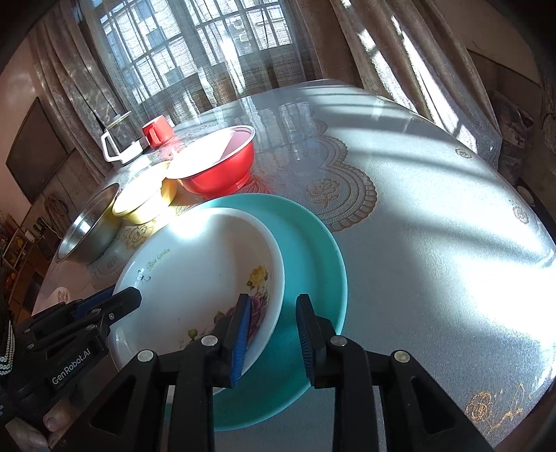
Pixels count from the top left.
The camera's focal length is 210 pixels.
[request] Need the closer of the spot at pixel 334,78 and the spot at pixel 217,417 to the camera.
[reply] the spot at pixel 217,417
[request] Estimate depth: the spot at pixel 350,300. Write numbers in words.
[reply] fourteen centimetres
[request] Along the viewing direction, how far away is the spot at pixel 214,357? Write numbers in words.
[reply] seven centimetres
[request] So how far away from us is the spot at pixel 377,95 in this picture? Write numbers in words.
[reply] forty-one centimetres
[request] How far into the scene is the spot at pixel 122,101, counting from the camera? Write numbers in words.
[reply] seventy-four centimetres
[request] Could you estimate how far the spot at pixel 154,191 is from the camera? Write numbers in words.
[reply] twenty-five centimetres
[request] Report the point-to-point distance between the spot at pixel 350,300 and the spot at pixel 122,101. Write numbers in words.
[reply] one hundred thirty-three centimetres
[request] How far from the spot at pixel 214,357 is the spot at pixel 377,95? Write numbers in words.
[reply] sixty-one centimetres
